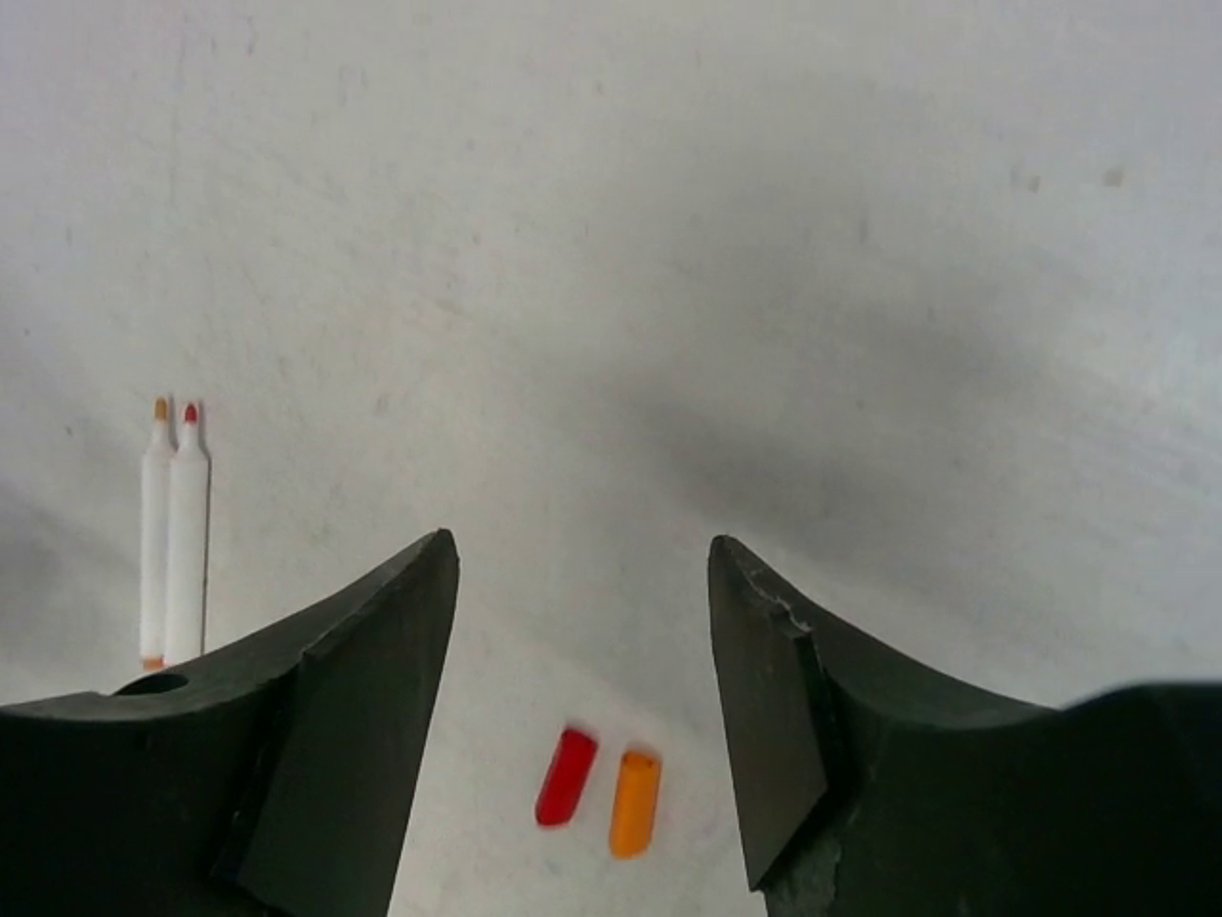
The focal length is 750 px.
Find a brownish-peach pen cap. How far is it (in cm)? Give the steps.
Pixel: (638, 784)
Edge pixels: (627, 857), (643, 750)
Apparent size = √((643 − 627)² + (857 − 750)²) = 108 px
Real size ≈ 3.3 cm
Distance = focal length × real size ÷ apparent size = 750 × 3.3 ÷ 108 = 22.9 cm
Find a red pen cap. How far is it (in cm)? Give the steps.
Pixel: (575, 749)
Edge pixels: (549, 827), (582, 733)
Apparent size = √((582 − 549)² + (827 − 733)²) = 100 px
Real size ≈ 3.3 cm
Distance = focal length × real size ÷ apparent size = 750 × 3.3 ÷ 100 = 24.8 cm
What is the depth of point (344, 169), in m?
0.241
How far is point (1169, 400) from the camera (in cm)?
16.3
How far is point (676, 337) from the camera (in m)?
0.205
